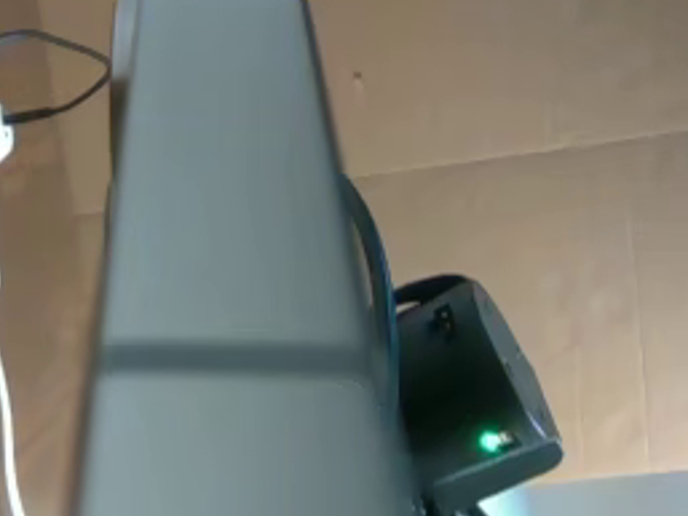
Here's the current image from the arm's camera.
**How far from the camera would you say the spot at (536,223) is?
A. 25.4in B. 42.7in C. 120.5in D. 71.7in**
B

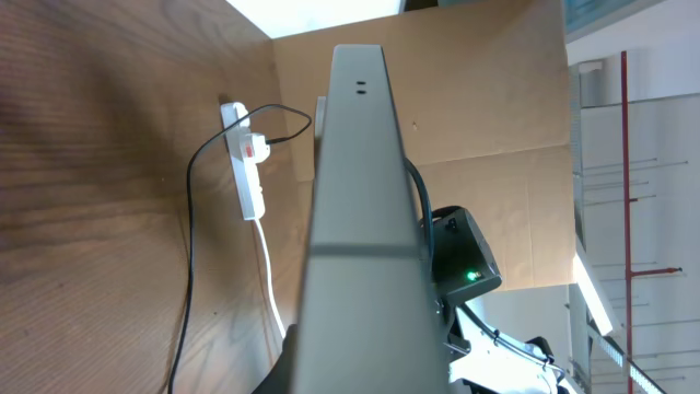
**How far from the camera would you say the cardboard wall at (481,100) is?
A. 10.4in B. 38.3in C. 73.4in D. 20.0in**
B

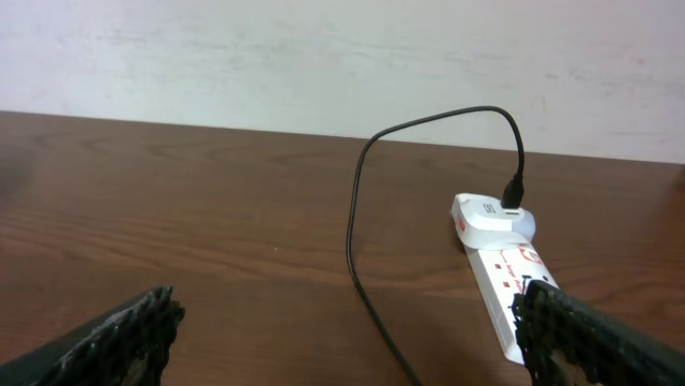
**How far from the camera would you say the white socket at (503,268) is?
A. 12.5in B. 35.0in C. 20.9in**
A

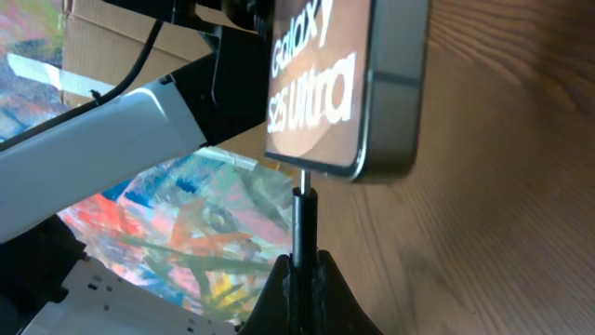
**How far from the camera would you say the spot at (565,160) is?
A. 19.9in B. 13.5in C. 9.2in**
C

